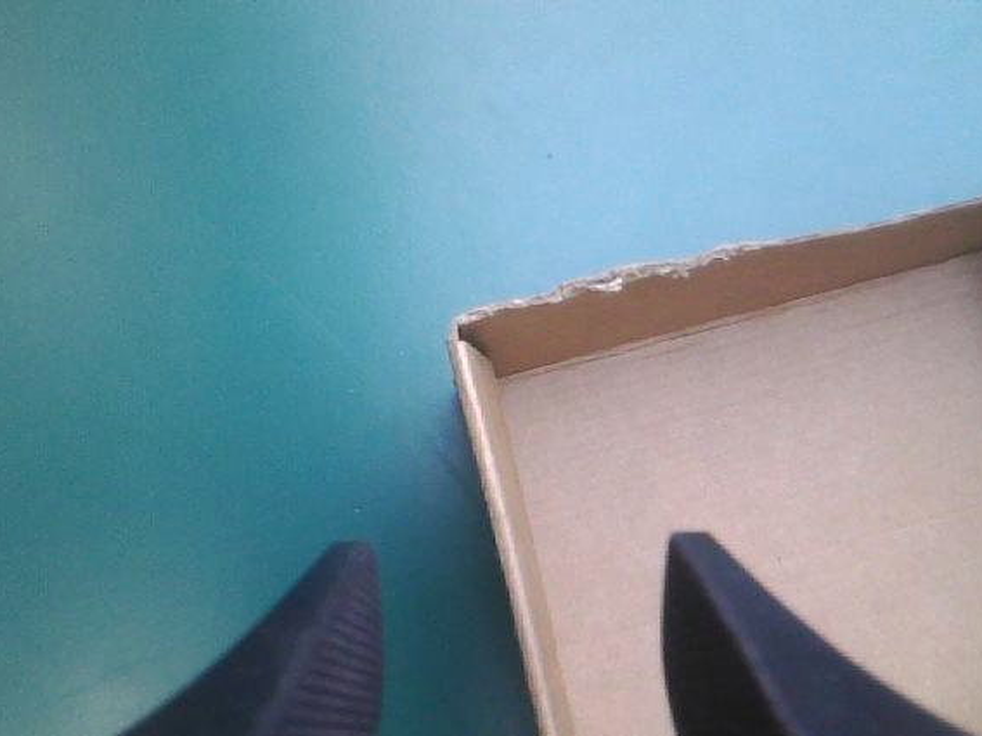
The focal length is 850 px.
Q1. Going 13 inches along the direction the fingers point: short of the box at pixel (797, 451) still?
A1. nope

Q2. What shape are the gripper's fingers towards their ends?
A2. They taper to narrow, blunt tips.

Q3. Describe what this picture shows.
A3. A shallow, empty-looking cardboard box with a torn edge sits on a blue-green surface, with two dark gripper fingers reaching in from the bottom.

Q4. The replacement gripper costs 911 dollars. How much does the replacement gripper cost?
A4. 911 dollars

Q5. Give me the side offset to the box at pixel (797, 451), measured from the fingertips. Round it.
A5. right: 4 inches

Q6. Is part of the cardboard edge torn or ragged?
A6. Yes, part of the top edge is ragged.

